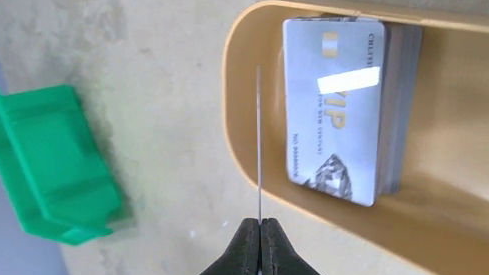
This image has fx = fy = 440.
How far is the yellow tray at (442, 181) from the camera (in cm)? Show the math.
Physical size ≈ 10.2 cm
Edges: (431, 272), (464, 16)
Size in pixels = √((464 - 431)² + (272 - 16)²) = 258 px
Depth = focal length × physical size / size in pixels = 440 × 10.2 / 258 = 17.4 cm
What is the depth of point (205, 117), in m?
0.33
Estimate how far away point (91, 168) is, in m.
0.47
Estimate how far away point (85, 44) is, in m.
0.42
